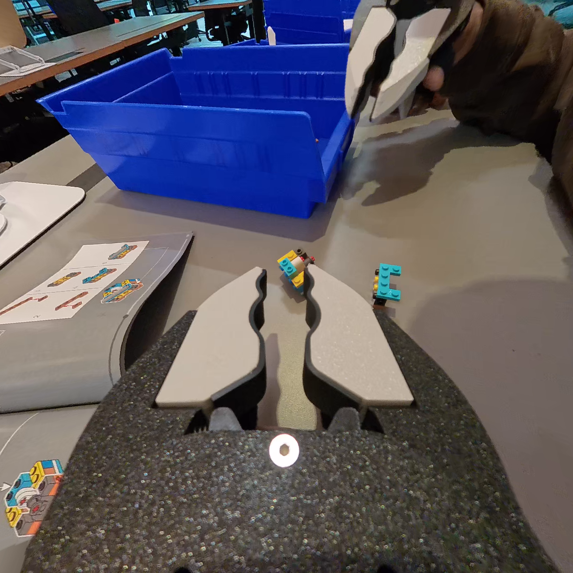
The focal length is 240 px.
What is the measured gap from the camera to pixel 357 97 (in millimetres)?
212

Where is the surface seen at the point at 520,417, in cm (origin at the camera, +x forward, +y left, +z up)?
(14.0, -13.6, -7.7)

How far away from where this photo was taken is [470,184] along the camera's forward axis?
0.274 metres

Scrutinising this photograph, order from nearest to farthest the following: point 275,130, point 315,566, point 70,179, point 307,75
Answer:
point 315,566 < point 275,130 < point 307,75 < point 70,179

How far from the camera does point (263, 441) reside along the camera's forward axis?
51 mm

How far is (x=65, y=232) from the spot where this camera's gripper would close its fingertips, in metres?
0.291

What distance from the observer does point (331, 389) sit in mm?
67

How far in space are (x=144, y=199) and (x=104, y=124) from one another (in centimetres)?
8.5

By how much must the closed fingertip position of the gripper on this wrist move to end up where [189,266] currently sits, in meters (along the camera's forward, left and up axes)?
(0.088, 0.093, 0.010)

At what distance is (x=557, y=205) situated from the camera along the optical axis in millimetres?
243

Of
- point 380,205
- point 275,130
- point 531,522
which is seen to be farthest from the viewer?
point 380,205

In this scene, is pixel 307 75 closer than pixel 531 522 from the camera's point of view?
No

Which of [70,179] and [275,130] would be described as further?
[70,179]

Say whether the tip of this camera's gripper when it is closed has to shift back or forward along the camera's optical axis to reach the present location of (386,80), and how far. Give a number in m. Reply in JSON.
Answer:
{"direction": "forward", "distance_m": 0.057}

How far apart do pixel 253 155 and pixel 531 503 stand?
0.925ft

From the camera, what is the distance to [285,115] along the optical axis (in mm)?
170

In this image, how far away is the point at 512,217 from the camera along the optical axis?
0.780ft

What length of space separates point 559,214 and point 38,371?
0.444 metres

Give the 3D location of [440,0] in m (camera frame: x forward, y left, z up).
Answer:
(0.196, -0.125, 0.232)

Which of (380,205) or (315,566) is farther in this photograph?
(380,205)

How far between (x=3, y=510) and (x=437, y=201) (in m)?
0.389

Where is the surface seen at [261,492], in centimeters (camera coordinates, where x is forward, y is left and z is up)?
(4.4, 0.5, -3.8)

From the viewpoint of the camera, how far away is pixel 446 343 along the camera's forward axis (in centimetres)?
16.9

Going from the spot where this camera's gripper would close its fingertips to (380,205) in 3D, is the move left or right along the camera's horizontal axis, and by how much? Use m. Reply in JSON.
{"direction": "right", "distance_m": 0.104}

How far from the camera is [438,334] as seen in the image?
6.84 inches

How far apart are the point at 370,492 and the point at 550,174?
406mm

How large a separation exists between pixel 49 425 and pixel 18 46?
7.055ft
